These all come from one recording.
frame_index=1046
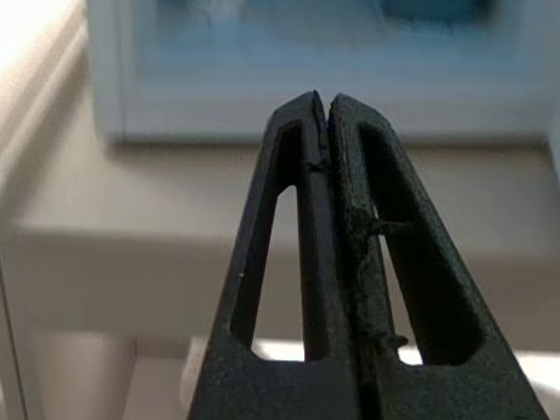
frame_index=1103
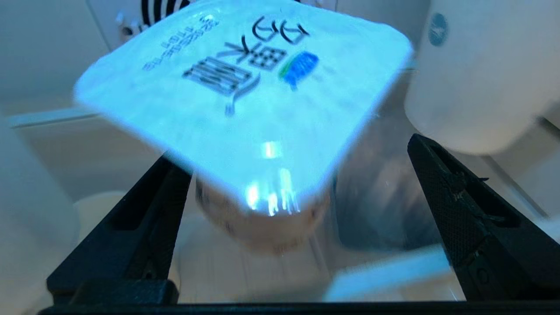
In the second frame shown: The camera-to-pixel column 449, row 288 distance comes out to 0.23 m.
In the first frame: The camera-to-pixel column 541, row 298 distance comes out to 0.54 m.
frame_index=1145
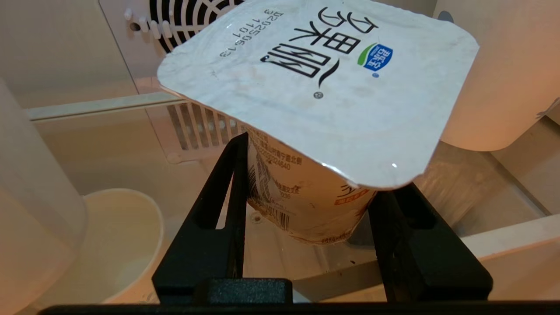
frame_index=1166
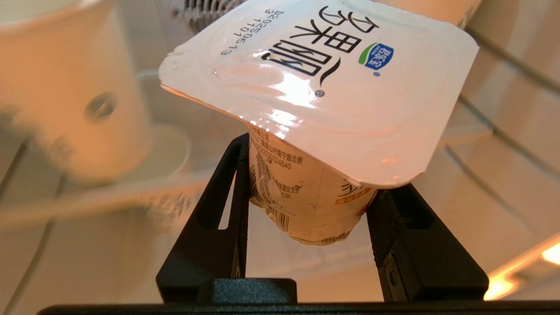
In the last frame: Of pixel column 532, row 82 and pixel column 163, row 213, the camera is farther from pixel column 163, row 213.
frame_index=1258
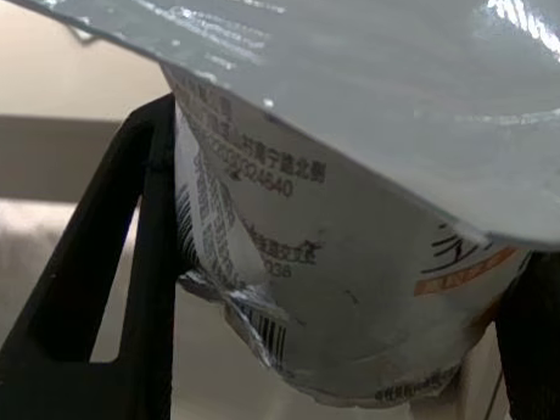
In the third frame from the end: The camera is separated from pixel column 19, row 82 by 0.27 m.
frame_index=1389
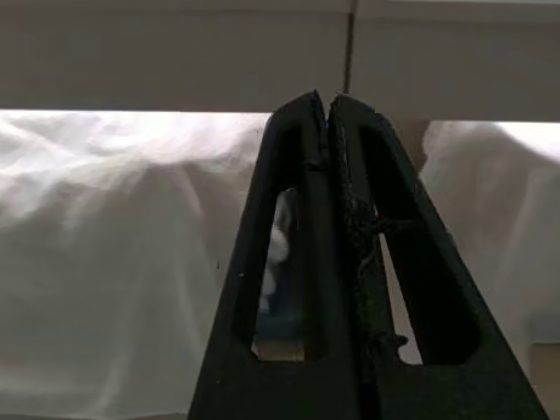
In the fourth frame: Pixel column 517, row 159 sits 0.16 m from the camera.
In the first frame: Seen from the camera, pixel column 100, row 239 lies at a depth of 0.52 m.
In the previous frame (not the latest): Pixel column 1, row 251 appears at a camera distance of 0.87 m.
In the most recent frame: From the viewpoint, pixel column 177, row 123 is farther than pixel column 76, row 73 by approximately 0.27 m.
